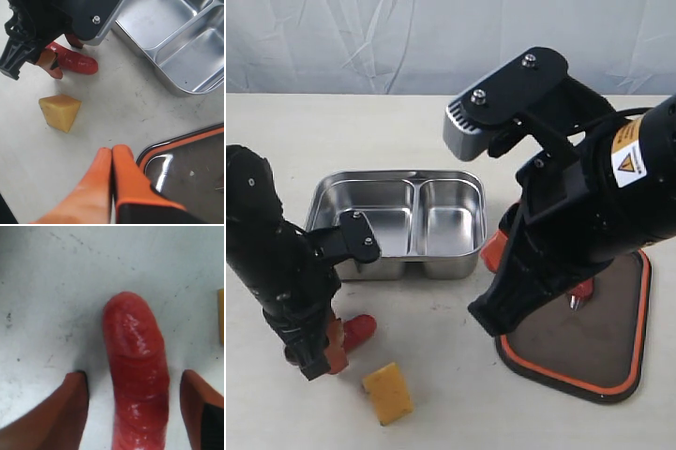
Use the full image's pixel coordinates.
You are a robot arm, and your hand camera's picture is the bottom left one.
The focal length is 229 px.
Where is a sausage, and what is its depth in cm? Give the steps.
Location: (136, 380)
Edges: (111, 373), (167, 369)
Apparent size = sqrt((167 - 111)**2 + (373 - 369)**2) = 56 px
Physical size ~ 2.6 cm
Distance from the camera = focal length * physical size / apparent size = 229 * 2.6 / 56 = 10.6 cm
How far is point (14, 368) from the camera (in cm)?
11.5
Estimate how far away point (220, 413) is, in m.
0.078
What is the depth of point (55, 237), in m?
0.106
